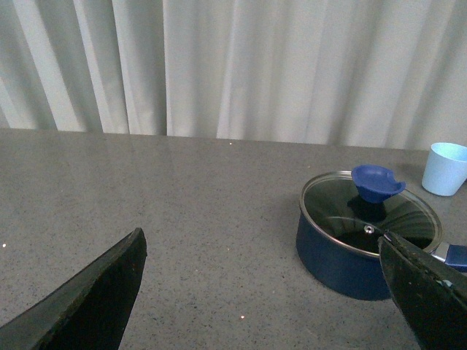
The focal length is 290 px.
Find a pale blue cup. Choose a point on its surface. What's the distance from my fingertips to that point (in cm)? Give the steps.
Where the fingertips would meet: at (258, 240), depth ≈ 10.2 cm
Pale blue cup: at (446, 170), depth ≈ 51.9 cm
Forward = object depth - fingertip depth = 51.9 - 10.2 = 41.7 cm
Right of the fingertips ≈ 37.6 cm
Down from the fingertips ≈ -3.8 cm
Total distance = √(forward² + right² + down²) = √(41.7² + 37.6² + (-3.8)²) = 56.3 cm
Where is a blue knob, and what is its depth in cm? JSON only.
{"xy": [376, 183], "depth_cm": 35.4}
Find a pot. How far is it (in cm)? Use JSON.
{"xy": [328, 255], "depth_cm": 33.8}
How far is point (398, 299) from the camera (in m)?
0.090
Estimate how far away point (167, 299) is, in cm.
34.8
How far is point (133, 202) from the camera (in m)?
0.515
